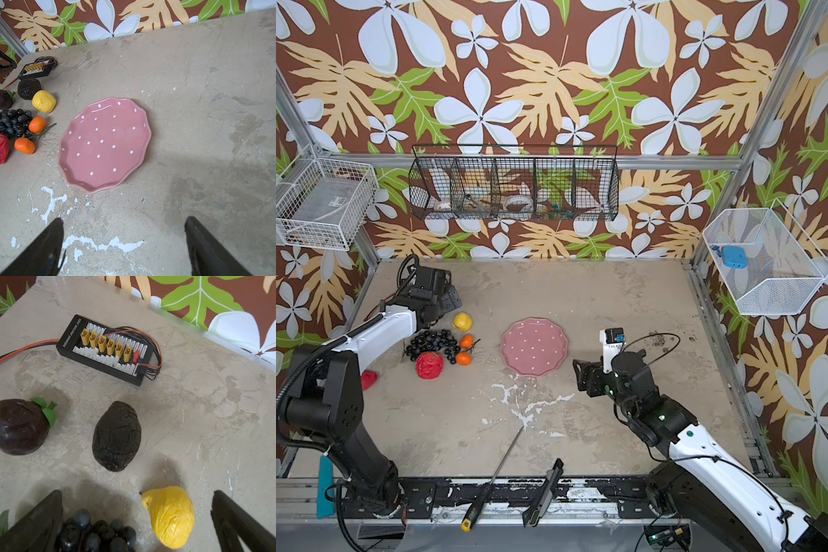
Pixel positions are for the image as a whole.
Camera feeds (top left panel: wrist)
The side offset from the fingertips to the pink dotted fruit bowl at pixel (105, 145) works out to 3.2cm left.
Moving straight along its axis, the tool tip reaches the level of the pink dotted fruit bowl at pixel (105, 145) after 21.5cm.
